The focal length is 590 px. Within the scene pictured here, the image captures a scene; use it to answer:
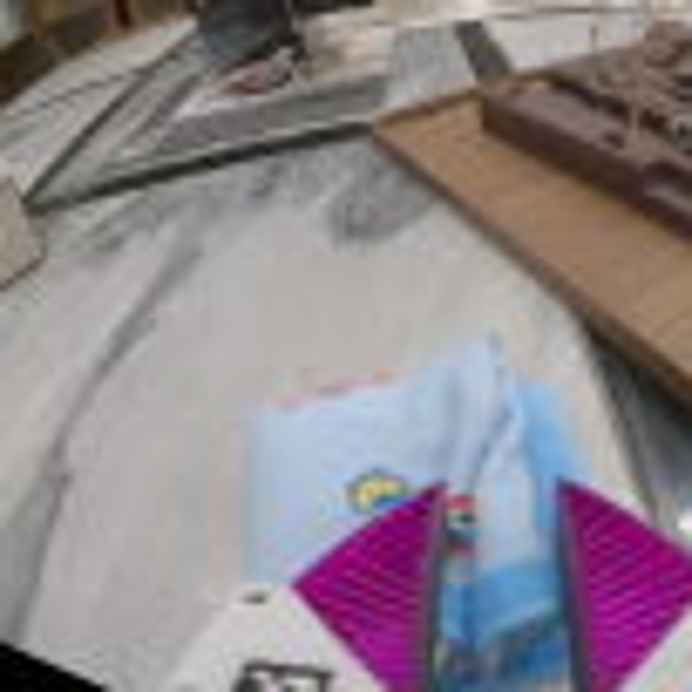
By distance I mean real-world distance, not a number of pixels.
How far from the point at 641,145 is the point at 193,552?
368 millimetres

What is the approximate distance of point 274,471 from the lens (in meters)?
0.24

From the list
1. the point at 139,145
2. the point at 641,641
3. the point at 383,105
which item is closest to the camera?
the point at 641,641

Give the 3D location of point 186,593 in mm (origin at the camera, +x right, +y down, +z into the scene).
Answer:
(-76, 110, 241)

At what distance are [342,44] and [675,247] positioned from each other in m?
0.57

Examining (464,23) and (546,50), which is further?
(464,23)

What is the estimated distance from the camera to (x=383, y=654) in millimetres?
89

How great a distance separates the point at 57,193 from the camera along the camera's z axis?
64.1 centimetres

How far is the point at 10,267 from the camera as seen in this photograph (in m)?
0.50

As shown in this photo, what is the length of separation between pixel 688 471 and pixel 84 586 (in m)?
0.28

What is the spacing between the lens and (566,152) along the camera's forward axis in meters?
0.39

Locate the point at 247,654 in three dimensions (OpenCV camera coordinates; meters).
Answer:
(-0.020, 0.053, 0.091)

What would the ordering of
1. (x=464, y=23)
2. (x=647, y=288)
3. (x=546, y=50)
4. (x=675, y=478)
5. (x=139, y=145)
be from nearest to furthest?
(x=675, y=478) → (x=647, y=288) → (x=546, y=50) → (x=139, y=145) → (x=464, y=23)

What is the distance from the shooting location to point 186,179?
0.56 m

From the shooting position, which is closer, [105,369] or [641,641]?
[641,641]

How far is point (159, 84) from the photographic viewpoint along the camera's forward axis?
914 mm

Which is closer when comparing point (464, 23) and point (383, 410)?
point (383, 410)

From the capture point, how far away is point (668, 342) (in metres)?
0.26

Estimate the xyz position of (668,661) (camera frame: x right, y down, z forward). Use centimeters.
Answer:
(4.6, 5.3, 7.4)

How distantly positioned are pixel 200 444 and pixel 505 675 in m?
0.19

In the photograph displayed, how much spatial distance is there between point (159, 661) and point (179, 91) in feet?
2.68

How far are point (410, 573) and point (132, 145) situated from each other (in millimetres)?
694

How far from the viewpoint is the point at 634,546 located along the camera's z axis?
0.364 ft
